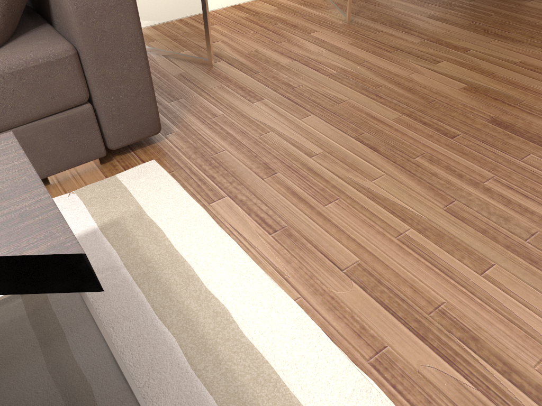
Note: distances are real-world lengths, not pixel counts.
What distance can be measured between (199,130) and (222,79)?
559 millimetres

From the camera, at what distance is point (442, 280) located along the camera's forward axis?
1.51 meters

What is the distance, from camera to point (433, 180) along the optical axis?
6.31ft

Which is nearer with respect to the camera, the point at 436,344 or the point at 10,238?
the point at 10,238

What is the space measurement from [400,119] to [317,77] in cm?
61

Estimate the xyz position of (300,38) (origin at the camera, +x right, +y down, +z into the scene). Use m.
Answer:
(0.20, -1.10, 3.15)

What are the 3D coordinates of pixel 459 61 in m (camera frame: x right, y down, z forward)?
(1.12, -0.84, 2.80)

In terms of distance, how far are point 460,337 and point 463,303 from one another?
13 centimetres

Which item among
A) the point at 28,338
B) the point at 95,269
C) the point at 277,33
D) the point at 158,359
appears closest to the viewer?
the point at 28,338

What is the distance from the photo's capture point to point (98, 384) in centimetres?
98

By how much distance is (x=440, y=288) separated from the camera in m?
1.49

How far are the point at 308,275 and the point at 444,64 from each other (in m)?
1.85

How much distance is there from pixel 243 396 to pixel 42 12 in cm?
176

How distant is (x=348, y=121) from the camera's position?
2.30 m

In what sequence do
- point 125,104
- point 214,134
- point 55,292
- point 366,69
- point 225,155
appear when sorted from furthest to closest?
point 366,69, point 214,134, point 225,155, point 125,104, point 55,292

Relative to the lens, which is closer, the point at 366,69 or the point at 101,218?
the point at 101,218

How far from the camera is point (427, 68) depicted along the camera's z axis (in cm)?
273

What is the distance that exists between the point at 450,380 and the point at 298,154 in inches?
45.0

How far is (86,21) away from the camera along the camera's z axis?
5.57ft

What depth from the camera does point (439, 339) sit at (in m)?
1.35

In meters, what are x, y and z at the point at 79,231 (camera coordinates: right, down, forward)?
(-0.71, 0.10, 1.73)

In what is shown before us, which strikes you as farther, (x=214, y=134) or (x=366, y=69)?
(x=366, y=69)

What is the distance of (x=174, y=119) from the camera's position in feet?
7.73
